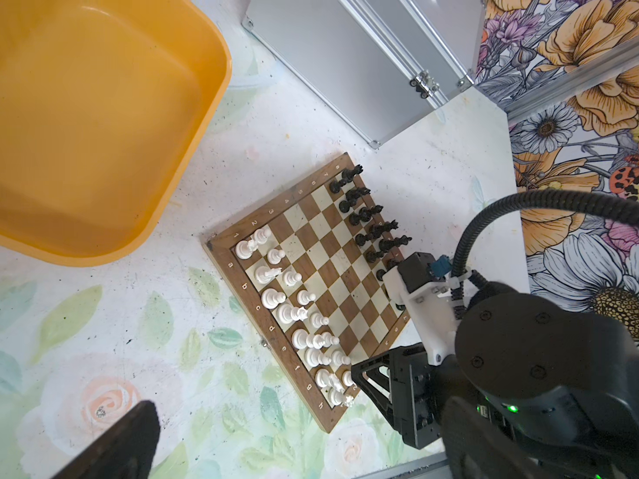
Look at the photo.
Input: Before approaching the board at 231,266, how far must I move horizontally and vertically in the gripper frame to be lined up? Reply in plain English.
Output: The in-plane displacement from the gripper axis to the board at 231,266 amounts to 7.0 cm to the left and 6.0 cm down.
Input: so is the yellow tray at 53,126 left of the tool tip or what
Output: yes
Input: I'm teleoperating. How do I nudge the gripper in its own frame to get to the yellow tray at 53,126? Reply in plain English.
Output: Go 21.0 cm to the left, 6.4 cm up and 21.0 cm forward.
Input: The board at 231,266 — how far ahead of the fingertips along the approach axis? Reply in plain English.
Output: 20.0 cm or so.
